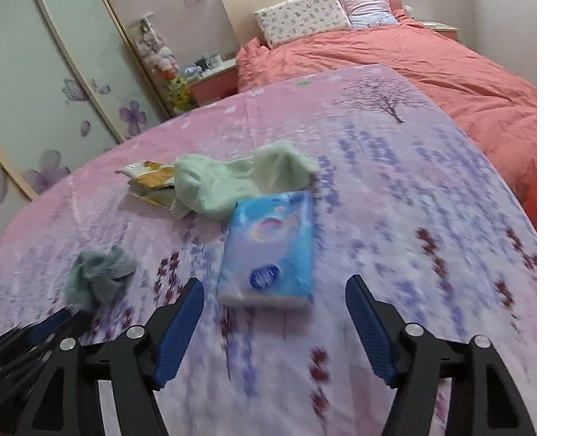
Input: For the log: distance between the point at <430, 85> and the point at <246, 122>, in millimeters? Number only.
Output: 858
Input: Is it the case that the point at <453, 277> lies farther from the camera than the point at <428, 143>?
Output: no
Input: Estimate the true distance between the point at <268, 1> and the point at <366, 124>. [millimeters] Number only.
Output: 2007
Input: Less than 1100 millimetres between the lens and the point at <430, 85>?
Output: yes
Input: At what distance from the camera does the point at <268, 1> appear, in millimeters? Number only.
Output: 1437
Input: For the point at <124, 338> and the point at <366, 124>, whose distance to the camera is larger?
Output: point at <366, 124>
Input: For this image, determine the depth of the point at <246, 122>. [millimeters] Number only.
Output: 296
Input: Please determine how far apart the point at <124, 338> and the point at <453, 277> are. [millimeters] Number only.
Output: 161
